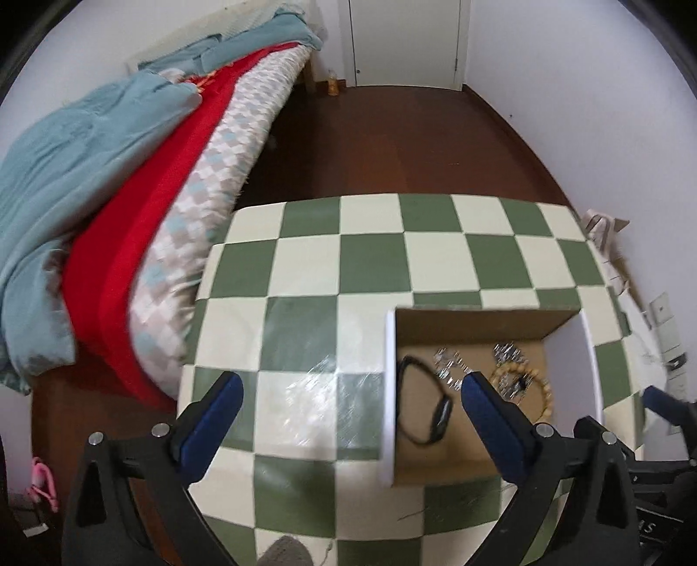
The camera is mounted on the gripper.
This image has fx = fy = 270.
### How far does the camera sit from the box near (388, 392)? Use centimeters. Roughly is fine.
The camera is 16 centimeters from the box near (388, 392).

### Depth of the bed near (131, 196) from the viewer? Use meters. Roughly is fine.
Roughly 0.33 meters from the viewpoint.

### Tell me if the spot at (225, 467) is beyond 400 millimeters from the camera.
No.

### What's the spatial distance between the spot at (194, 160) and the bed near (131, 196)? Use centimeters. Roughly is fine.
Around 14 centimeters, point to point.

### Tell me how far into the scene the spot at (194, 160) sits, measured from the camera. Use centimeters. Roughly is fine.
Its depth is about 40 centimeters.

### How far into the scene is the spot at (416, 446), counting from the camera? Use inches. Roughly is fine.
8 inches or so.

